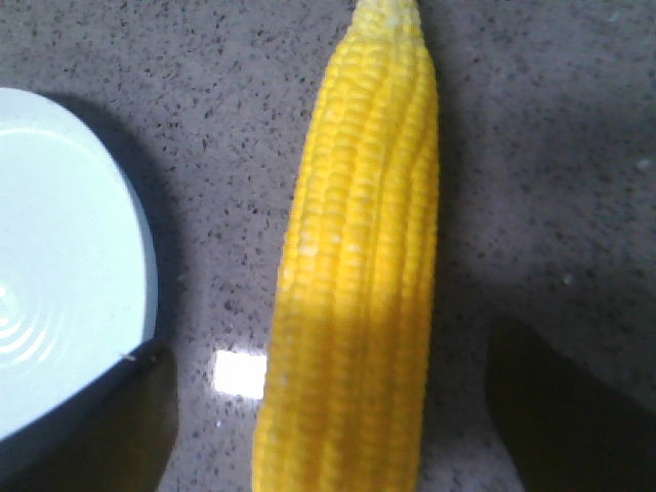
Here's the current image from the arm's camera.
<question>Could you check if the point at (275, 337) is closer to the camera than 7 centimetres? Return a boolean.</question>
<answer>false</answer>
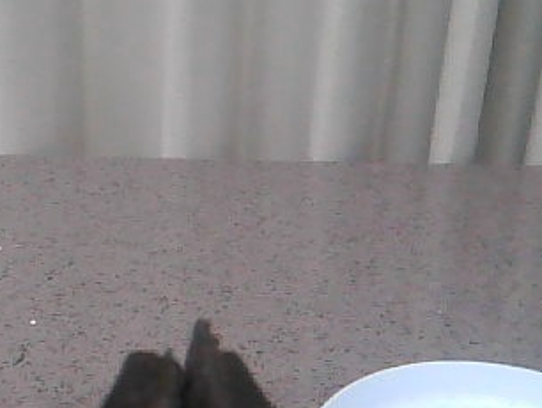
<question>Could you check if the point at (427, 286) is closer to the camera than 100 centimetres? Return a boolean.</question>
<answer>true</answer>
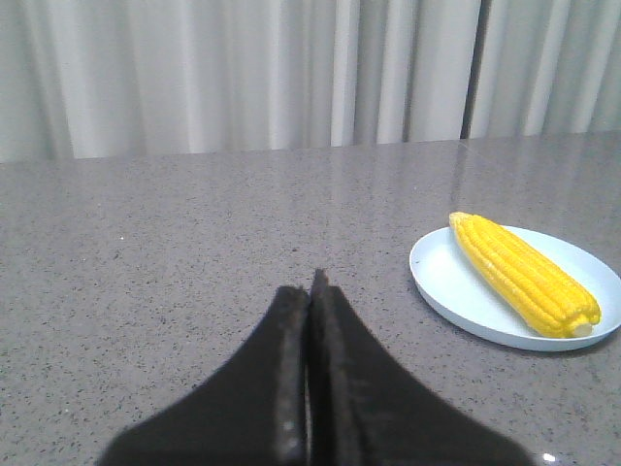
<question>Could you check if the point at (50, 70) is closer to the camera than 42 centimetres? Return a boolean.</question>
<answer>false</answer>
